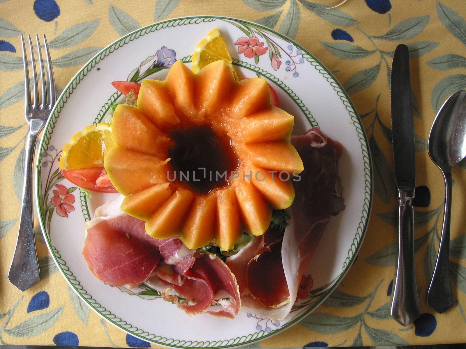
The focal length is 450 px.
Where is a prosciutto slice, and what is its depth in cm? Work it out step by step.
Location: (298, 238)
Endpoints: (256, 313), (331, 140)
Span in pixels = √((331 − 256)² + (313 − 140)²) = 189 px
Real span ≈ 14.7 cm
Distance from the camera = focal length × real span / span in pixels = 450 × 14.7 / 189 = 35.0 cm
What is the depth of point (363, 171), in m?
0.35
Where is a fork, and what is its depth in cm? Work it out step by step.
Location: (36, 123)
Endpoints: (23, 289), (38, 36)
Span in pixels = √((38 − 23)² + (289 − 36)²) = 253 px
Real span ≈ 21.1 cm
Distance from the camera = focal length × real span / span in pixels = 450 × 21.1 / 253 = 37.5 cm
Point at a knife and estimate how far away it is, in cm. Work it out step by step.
Location: (406, 188)
Endpoints: (402, 44), (406, 323)
Span in pixels = √((406 − 402)² + (323 − 44)²) = 279 px
Real span ≈ 22.2 cm
Distance from the camera = focal length × real span / span in pixels = 450 × 22.2 / 279 = 35.8 cm
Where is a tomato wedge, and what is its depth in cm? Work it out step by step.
Location: (91, 179)
Endpoints: (63, 172), (117, 190)
Span in pixels = √((117 − 63)² + (190 − 172)²) = 57 px
Real span ≈ 4.6 cm
Distance from the camera = focal length × real span / span in pixels = 450 × 4.6 / 57 = 36.3 cm
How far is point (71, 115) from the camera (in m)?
0.36
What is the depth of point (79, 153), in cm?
35.7
